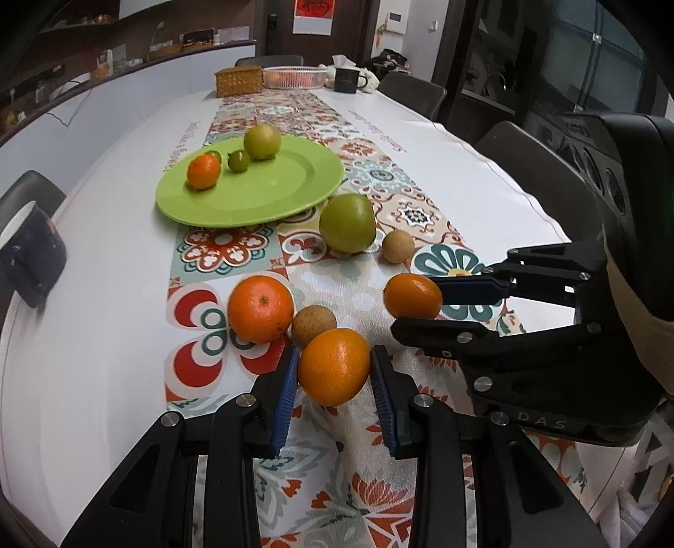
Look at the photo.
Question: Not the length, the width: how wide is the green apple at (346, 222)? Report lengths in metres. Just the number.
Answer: 0.043

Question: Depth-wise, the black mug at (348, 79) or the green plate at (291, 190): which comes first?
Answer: green plate

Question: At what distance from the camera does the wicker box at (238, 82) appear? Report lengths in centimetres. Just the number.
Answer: 60.4

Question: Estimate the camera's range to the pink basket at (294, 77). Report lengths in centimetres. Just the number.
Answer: 66.2

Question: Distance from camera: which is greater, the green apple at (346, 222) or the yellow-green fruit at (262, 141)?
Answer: yellow-green fruit

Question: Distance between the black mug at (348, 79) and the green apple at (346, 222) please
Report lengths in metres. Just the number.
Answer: 0.821

